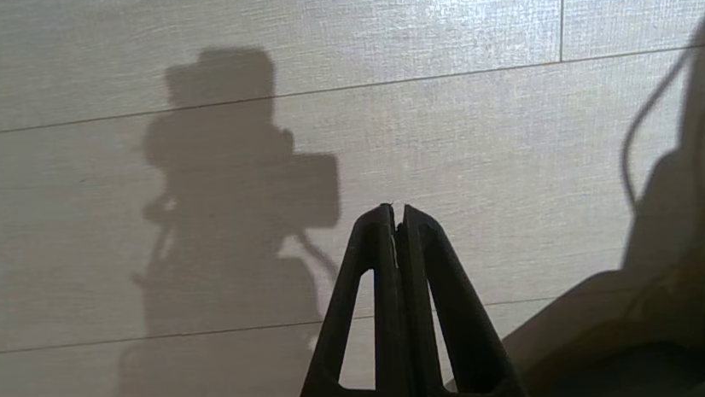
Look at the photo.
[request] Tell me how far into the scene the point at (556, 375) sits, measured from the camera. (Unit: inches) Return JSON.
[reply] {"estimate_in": 19.7}
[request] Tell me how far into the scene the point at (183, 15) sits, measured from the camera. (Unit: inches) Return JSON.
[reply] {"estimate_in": 16.0}
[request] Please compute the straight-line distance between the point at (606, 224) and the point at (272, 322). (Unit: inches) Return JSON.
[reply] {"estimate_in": 11.6}
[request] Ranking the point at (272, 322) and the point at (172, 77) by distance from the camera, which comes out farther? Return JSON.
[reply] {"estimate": "point at (272, 322)"}
